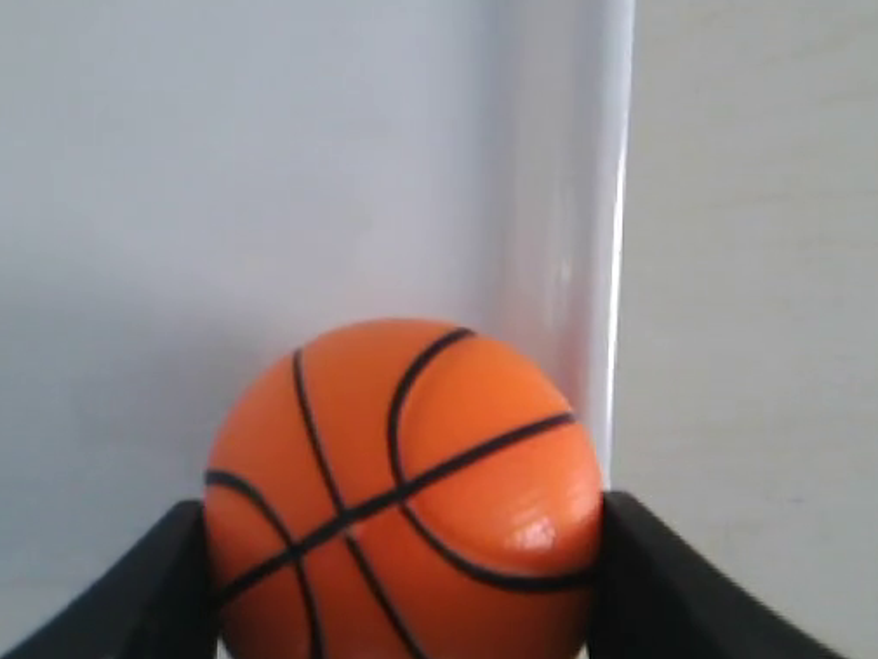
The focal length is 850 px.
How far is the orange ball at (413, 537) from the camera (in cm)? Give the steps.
Real size ≈ 4.9 cm
Edges: (209, 537), (598, 537)
Size in pixels = 598 − 209 = 389 px
Distance from the camera = focal length × real size ÷ size in pixels = 850 × 4.9 ÷ 389 = 10.7 cm
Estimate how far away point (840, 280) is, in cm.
16.2
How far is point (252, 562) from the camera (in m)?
0.103
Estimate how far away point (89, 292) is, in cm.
15.2
